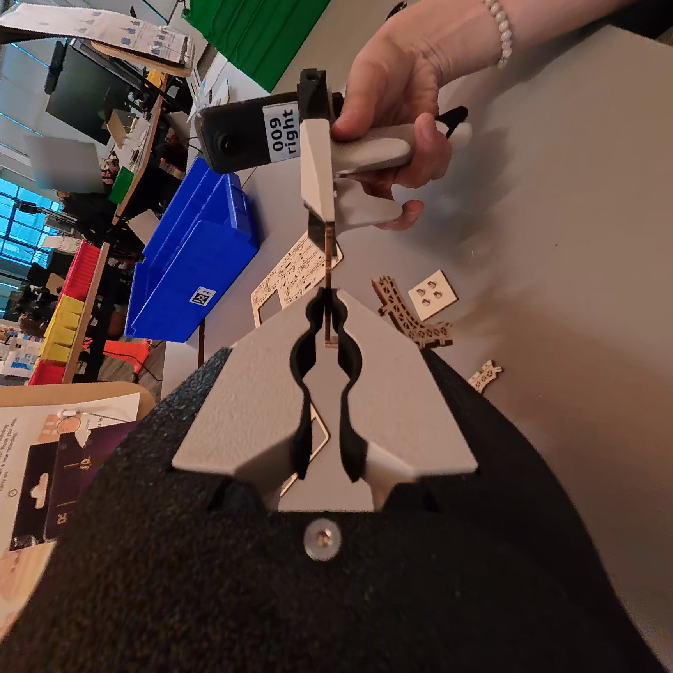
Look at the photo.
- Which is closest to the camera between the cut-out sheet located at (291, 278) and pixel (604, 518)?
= pixel (604, 518)
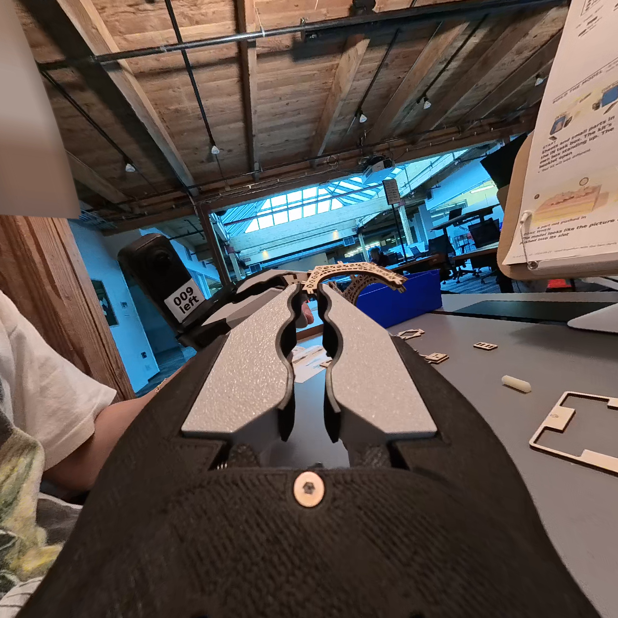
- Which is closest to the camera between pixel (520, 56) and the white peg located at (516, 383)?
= white peg located at (516, 383)
